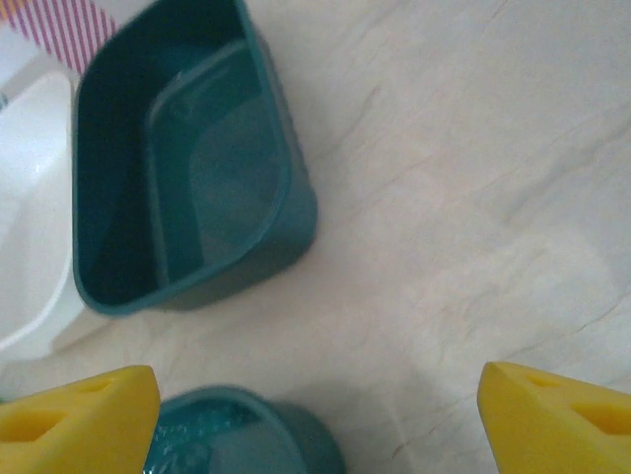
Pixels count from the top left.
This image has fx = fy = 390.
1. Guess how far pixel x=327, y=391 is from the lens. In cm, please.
21.9 centimeters
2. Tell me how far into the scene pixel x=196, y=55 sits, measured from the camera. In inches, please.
13.4 inches
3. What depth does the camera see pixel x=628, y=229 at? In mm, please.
180 millimeters
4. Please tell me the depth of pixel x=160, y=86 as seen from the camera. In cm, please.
35.5 centimeters
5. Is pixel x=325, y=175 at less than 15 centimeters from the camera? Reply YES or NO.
NO
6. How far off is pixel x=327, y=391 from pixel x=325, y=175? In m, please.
0.137 meters
